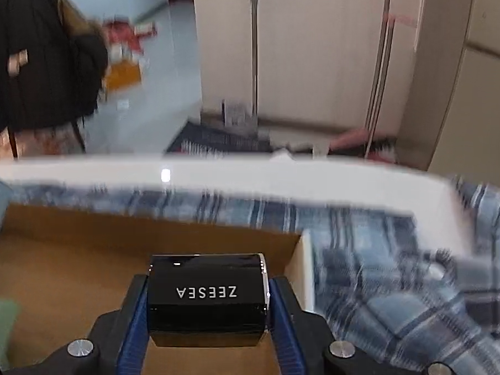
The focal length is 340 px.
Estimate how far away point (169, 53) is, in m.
2.477
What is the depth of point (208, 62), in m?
1.453
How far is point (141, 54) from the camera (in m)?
2.408
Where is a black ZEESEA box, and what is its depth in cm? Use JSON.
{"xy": [208, 295], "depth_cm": 10.7}
